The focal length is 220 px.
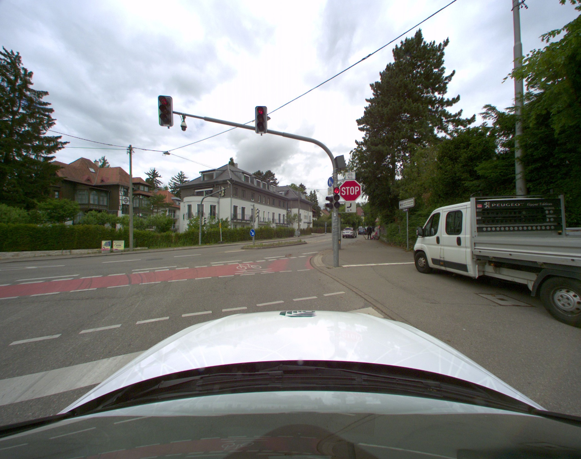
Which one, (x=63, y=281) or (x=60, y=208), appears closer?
(x=63, y=281)

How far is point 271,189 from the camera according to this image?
49.5 meters

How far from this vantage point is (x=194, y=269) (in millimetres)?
8417

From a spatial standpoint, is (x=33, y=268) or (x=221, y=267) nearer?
(x=221, y=267)

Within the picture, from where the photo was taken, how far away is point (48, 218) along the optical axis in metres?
24.6

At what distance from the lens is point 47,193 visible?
95.2 ft

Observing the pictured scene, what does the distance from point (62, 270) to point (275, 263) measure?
909 cm

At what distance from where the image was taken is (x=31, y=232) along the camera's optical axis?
18.2 metres

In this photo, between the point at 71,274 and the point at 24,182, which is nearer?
the point at 71,274

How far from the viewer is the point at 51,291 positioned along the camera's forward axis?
5623 millimetres

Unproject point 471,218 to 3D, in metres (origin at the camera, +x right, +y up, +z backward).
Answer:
(4.17, 0.22, -5.12)

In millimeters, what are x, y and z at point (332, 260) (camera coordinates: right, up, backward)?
(1811, -1546, -10432)

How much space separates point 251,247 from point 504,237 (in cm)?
1459

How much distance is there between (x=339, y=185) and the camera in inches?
366

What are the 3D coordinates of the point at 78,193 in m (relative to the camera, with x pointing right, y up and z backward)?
(-39.32, 6.29, -39.56)

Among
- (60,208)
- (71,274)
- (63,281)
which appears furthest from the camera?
(60,208)

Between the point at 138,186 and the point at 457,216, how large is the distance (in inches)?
2147

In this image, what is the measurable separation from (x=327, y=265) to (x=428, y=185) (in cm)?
705

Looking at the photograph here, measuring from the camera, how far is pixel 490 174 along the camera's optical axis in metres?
7.42

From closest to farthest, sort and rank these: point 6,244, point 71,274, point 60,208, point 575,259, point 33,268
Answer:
point 575,259, point 71,274, point 33,268, point 6,244, point 60,208

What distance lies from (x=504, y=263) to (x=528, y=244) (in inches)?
40.4

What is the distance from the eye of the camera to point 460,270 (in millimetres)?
5580

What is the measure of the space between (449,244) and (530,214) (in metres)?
1.70
